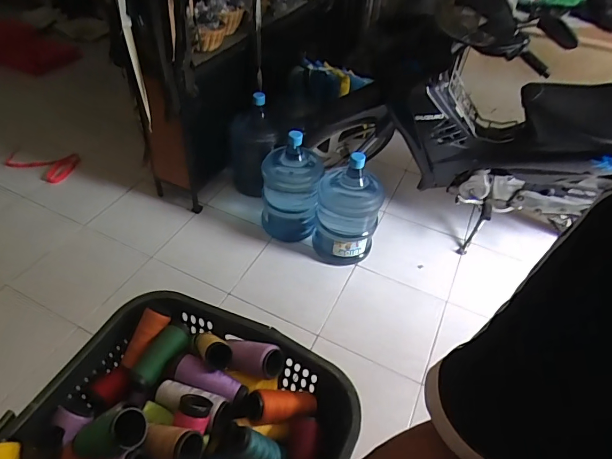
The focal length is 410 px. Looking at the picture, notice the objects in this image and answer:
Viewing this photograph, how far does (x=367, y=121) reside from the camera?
5.679 feet

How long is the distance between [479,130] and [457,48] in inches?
14.44

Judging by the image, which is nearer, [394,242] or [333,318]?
[333,318]

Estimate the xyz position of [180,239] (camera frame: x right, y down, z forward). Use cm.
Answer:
(-54.3, 4.4, 174.9)

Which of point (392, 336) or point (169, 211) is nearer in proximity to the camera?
point (392, 336)

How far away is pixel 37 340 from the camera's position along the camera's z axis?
1.394m

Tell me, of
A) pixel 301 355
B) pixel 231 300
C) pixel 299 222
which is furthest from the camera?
pixel 299 222

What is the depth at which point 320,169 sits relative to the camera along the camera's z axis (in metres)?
1.693

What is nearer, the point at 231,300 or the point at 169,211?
the point at 231,300

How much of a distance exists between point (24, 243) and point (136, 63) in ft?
3.066

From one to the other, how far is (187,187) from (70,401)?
1306 mm

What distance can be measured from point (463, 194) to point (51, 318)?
67.31 inches

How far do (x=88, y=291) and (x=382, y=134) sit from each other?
54.33 inches

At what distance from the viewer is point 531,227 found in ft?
6.042

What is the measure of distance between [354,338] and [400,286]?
335 mm

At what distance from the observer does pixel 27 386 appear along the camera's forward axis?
4.402ft

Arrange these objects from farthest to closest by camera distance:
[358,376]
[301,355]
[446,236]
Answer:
[446,236] > [358,376] > [301,355]

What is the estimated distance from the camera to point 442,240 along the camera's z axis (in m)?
1.906

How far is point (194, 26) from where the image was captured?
136.6cm

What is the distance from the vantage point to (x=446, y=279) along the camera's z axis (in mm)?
1775

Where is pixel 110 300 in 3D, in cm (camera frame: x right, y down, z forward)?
(-74.0, 26.7, 150.9)

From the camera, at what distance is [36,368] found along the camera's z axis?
1370mm

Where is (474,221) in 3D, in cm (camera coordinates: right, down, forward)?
(77.6, -3.6, 191.6)
